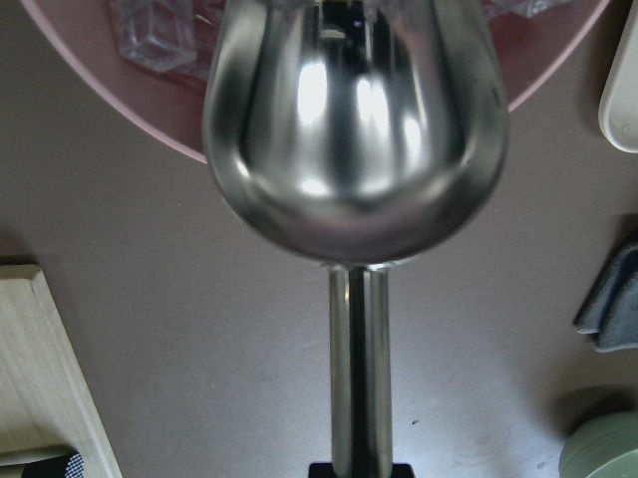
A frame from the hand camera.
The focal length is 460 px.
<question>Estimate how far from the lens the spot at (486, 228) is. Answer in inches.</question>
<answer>Around 12.7 inches.</answer>
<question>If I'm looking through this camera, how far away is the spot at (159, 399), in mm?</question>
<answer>Around 370 millimetres.</answer>
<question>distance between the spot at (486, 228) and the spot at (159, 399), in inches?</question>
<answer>Around 11.2 inches.</answer>
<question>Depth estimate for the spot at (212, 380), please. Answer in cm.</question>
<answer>Around 36.7 centimetres.</answer>
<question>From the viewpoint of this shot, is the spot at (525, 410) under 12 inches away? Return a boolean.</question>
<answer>False</answer>
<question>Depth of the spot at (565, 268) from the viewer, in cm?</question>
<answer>Around 35.3 centimetres.</answer>
